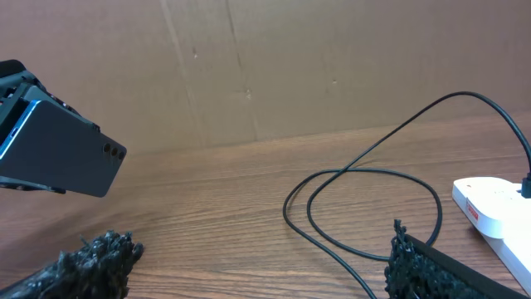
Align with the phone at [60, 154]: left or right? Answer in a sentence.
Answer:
Aligning the TCP with the phone at [60, 154] requires a shift to the left.
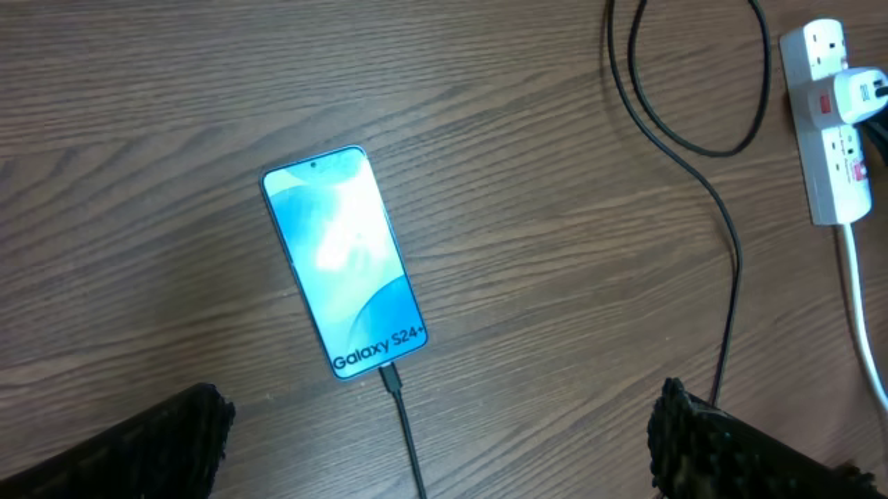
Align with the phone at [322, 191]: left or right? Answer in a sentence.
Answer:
Aligning the TCP with the phone at [322, 191] requires a shift to the left.
